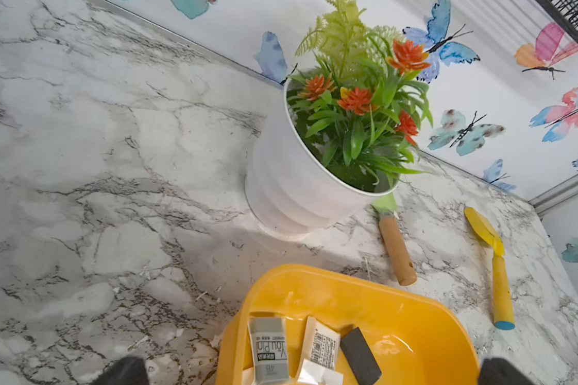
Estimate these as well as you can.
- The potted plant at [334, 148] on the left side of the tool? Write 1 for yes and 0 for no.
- 0
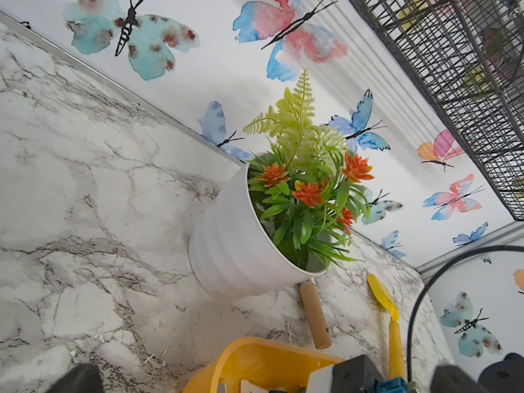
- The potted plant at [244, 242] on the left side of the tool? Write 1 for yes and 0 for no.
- 1
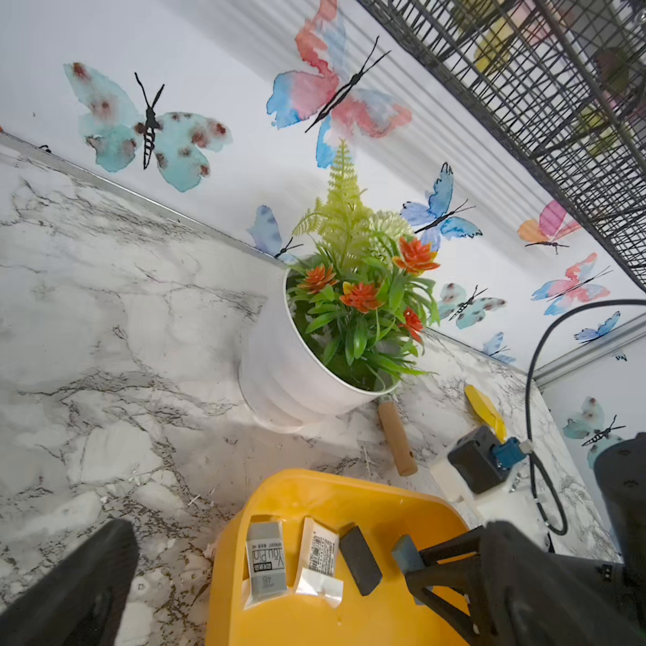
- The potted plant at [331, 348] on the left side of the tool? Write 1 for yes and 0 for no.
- 0
